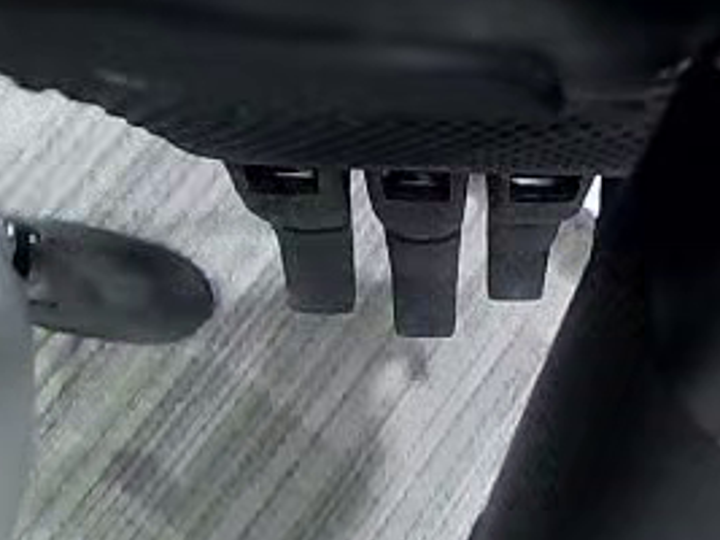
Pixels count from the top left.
Which of the surface at x=22, y=125 or the surface at x=446, y=230 is the shorter distance from the camera? Answer in a sentence.
Of the surface at x=22, y=125 and the surface at x=446, y=230, the one in front from the camera's view is the surface at x=446, y=230.

Estimate how far from the lens the surface at x=454, y=82 is. Answer in a sentence.
The surface at x=454, y=82 appears at a camera distance of 68 millimeters.

Camera distance of the surface at x=411, y=506? Answer in a sentence.
The surface at x=411, y=506 is at a depth of 639 millimeters.

What's the straight distance from the surface at x=314, y=133 over to the surface at x=22, y=125? Answer in a sentence.
The distance separating the surface at x=314, y=133 and the surface at x=22, y=125 is roughly 555 millimeters.

Which is nearer in depth, the surface at x=314, y=133 or the surface at x=28, y=152? Answer in a sentence.
Looking at the surface at x=314, y=133 and the surface at x=28, y=152, the camera sits closer to the surface at x=314, y=133.

